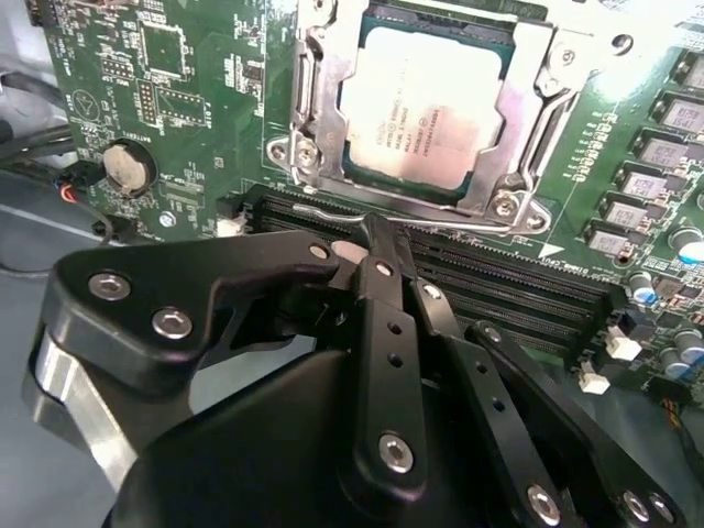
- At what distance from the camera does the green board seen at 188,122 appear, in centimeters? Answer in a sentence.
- The green board seen at 188,122 is at a depth of 16.7 cm.
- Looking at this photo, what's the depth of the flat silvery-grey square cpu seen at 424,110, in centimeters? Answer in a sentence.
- Relative to the camera, the flat silvery-grey square cpu seen at 424,110 sits at a depth of 13.1 cm.
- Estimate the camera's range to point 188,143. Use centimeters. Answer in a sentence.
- Point 188,143 is at a depth of 17.2 cm.
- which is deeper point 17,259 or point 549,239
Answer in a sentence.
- Comparing how far point 17,259 and point 549,239 are from the camera, the farther is point 17,259.
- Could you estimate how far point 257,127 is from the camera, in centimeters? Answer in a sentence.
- The distance from the camera to point 257,127 comes out to 16.0 cm.
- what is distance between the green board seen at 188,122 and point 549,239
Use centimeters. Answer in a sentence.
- The Euclidean distance from the green board seen at 188,122 to point 549,239 measures 14.1 cm.
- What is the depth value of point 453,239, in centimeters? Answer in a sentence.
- The depth at point 453,239 is 16.4 cm.
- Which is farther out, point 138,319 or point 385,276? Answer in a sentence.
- Ranking point 138,319 and point 385,276 by depth, the farther comes out as point 385,276.
